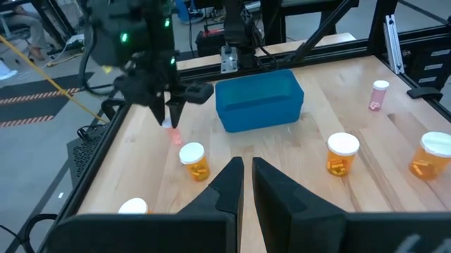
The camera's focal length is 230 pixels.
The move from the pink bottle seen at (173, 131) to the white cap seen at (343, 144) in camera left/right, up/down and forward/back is 29.6 cm right, 2.0 cm down and 12.4 cm back.
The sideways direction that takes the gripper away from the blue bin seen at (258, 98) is left.
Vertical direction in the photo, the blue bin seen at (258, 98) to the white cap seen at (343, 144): down.
